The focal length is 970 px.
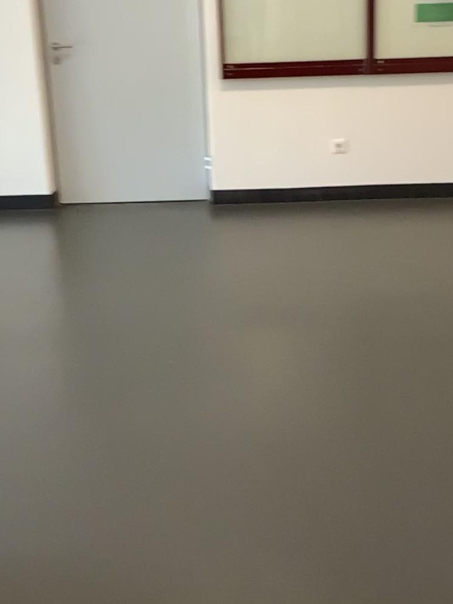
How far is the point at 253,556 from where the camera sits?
2.62 metres

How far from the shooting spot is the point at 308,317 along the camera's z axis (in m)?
4.20

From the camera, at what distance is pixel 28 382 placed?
3.69 m

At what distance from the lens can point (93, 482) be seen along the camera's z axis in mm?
2987

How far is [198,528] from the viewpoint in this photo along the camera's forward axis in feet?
9.00

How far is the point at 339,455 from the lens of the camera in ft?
10.1

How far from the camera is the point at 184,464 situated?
3.07 meters

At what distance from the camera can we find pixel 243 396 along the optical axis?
3.51 m
